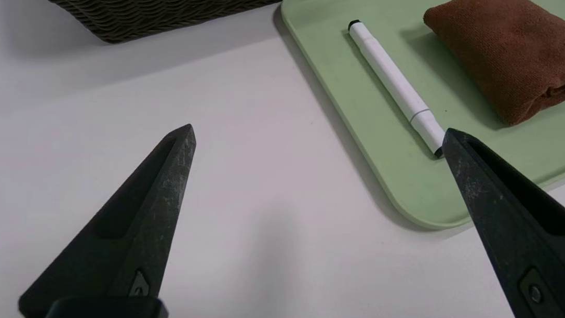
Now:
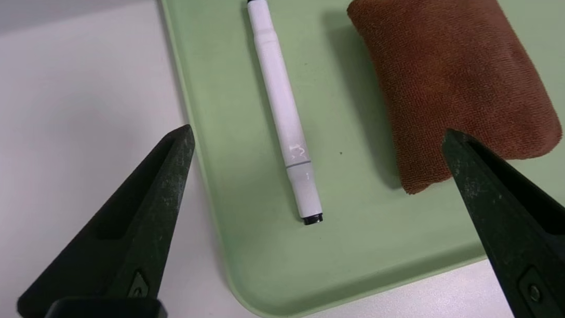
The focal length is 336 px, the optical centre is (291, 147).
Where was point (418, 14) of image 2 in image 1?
[480, 0]
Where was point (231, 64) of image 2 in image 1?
[346, 65]
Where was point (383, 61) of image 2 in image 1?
[463, 35]
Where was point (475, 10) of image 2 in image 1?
out of view
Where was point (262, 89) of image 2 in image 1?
[373, 77]
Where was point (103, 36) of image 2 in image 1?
[248, 61]
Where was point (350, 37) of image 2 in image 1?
[424, 41]
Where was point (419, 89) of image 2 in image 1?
[498, 41]
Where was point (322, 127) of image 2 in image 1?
[425, 95]
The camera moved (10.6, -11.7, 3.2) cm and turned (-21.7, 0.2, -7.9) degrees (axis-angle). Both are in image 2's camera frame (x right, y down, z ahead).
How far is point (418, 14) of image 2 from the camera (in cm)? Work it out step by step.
In image 1: (480, 0)
Lens distortion: small
With the camera's turn undone = (480, 0) rotated by (21.7, -0.2, 7.9) degrees = (565, -151)
Disparity in y = -151 - 14 = -165 px
Pixels from centre = -151 - 147 = -298 px
Depth = (focal length * move down - pixels from centre * move ahead) / disparity = (336 * (-11.7) - (-298) * 3.2) / (-165) = (-3931.2 - (-953.6)) / (-165) = -2977.6 / (-165) = 18.0 cm
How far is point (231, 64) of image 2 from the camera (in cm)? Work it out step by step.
In image 1: (346, 65)
Lens distortion: small
With the camera's turn undone = (346, 65) rotated by (21.7, -0.2, 7.9) degrees = (378, -80)
Disparity in x = 378 - 231 = 147 px
Pixels from centre = 378 - 291 = 87 px
Depth = (focal length * move right - pixels from centre * move ahead) / disparity = (336 * 10.6 - 87 * 3.2) / 147 = (3561.6 - 278.4) / 147 = 3283.2 / 147 = 22.3 cm
